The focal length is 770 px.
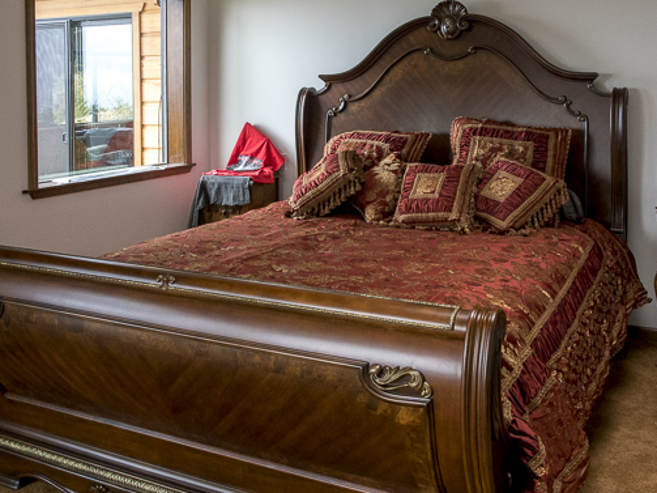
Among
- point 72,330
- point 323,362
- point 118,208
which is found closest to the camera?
point 323,362

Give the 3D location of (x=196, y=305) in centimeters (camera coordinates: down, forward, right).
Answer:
(16, 221, -37)

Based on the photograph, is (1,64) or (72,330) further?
(1,64)

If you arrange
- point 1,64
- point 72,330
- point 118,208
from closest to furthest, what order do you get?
point 72,330
point 1,64
point 118,208

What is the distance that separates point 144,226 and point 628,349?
2.89 m

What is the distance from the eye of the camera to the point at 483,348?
176 cm

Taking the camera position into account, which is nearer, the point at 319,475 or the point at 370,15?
the point at 319,475

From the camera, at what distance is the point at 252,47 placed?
4955mm

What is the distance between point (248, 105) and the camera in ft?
16.5

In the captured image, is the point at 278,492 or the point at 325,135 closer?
the point at 278,492

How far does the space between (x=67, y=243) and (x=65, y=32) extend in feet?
4.45

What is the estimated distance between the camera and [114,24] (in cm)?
491

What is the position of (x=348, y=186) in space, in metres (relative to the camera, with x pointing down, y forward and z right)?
(-0.30, 3.90, 0.10)

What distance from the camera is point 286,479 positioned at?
87.1 inches

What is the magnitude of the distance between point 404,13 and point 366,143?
0.86m

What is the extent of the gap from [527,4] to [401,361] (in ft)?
9.33

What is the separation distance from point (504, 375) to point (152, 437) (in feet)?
3.63

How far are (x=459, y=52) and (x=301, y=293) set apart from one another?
2.57 metres

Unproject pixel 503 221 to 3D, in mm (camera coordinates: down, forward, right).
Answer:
(-113, 3476, 799)

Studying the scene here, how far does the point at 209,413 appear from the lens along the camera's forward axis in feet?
7.41

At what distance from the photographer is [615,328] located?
336 cm

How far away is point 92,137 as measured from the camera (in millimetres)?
4779

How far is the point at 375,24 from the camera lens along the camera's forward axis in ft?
14.8
